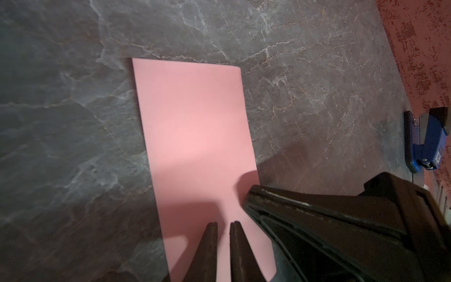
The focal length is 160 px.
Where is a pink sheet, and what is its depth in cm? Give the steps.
Location: (199, 148)
Opposite edges: (152, 178), (254, 159)
Apparent span = sqrt((254 - 152)^2 + (178 - 159)^2) = 104 px
Actual span: about 7.4 cm
Depth = focal length * actual span / apparent span = 160 * 7.4 / 104 = 11.4 cm
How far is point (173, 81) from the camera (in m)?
0.104
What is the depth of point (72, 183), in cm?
7.2
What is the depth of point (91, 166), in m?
0.076
